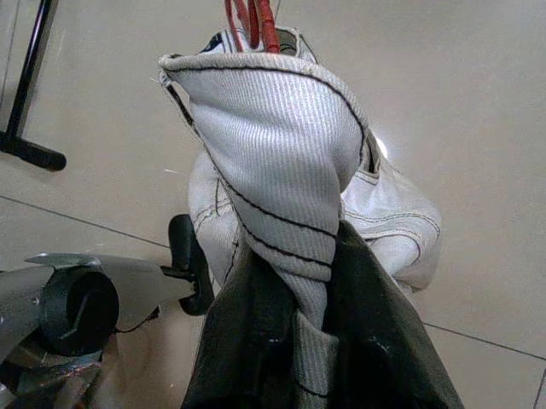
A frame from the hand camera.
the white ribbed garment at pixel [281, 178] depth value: 6 cm
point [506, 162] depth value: 56 cm
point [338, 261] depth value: 7 cm
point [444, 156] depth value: 58 cm
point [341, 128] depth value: 6 cm
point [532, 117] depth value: 55 cm
